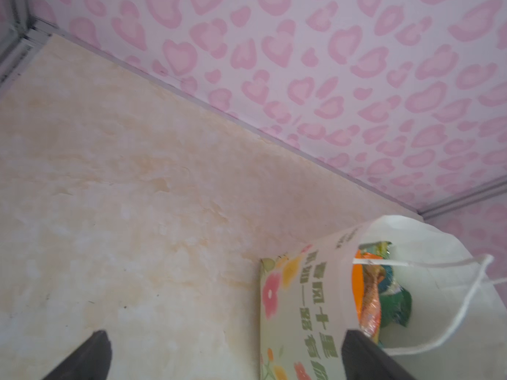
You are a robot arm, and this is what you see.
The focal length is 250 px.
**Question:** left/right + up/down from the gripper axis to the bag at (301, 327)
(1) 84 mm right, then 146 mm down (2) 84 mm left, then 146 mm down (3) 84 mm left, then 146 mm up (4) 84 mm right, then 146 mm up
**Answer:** 1

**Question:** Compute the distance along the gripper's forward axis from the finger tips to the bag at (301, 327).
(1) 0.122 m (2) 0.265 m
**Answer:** 1

